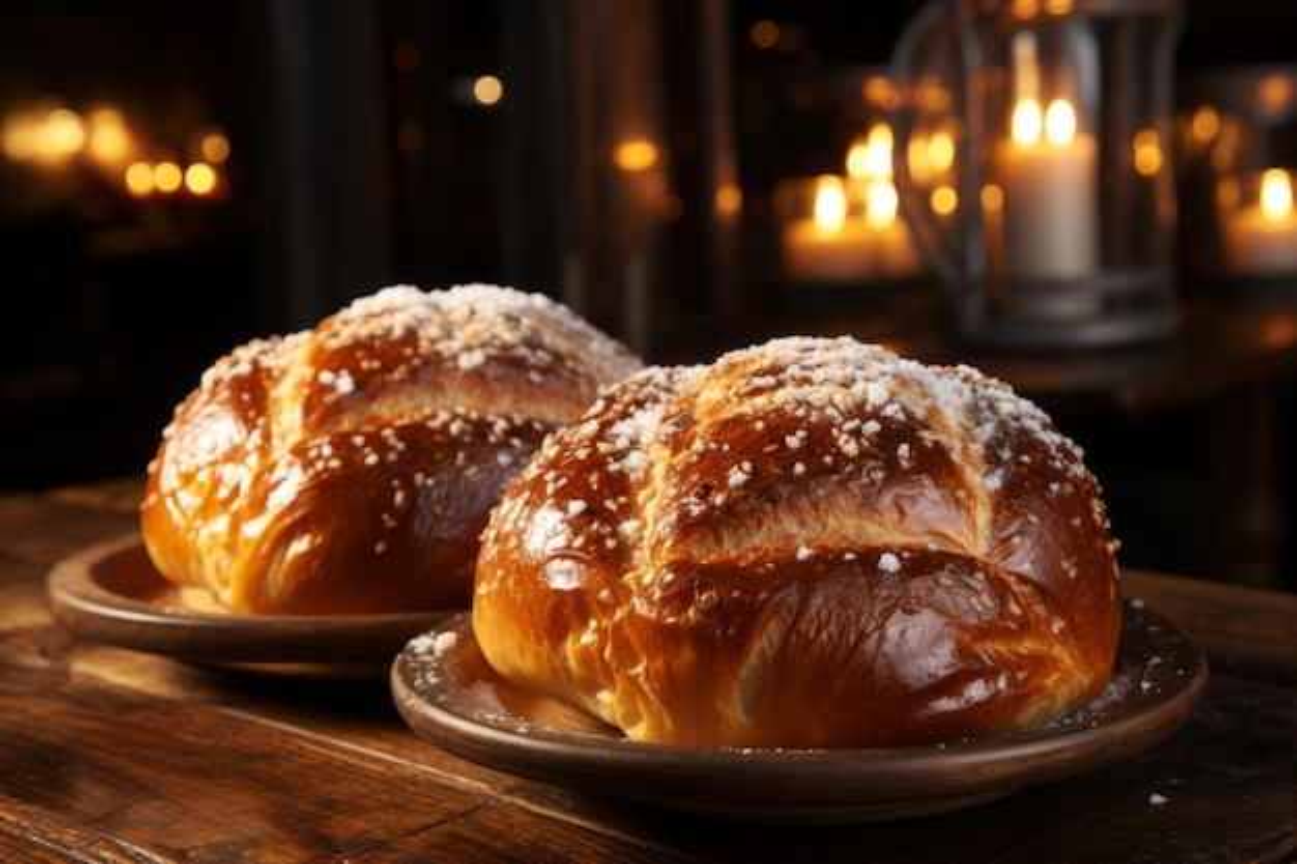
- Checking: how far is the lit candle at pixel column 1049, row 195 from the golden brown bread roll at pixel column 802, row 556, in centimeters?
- 98.9 cm
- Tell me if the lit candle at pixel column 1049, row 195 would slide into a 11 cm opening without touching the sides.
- Yes
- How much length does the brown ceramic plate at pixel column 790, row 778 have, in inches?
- 6.5 in
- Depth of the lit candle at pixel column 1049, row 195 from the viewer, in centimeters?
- 154.3 cm
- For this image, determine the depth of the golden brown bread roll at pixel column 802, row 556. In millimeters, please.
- 587 mm
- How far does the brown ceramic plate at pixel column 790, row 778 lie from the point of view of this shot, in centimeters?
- 55.4 cm
